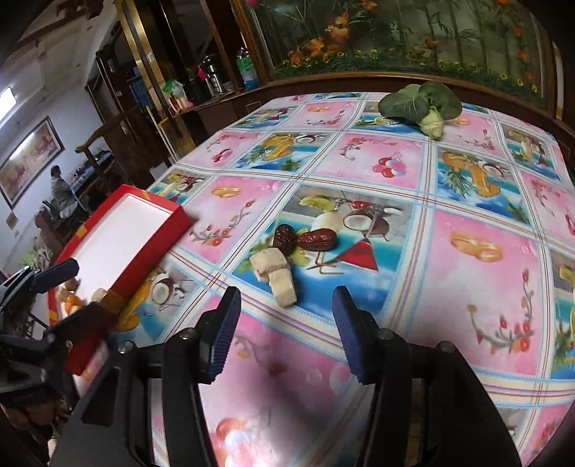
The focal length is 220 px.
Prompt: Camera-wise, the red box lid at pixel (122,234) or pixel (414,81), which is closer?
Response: the red box lid at pixel (122,234)

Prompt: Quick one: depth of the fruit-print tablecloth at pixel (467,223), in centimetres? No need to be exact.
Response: 15 centimetres

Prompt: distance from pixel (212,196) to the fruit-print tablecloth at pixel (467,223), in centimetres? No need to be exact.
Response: 30 centimetres

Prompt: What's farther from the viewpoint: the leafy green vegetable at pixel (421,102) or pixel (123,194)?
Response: pixel (123,194)

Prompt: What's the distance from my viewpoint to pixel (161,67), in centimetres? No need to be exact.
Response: 133 centimetres

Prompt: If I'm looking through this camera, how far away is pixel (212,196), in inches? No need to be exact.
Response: 11 inches

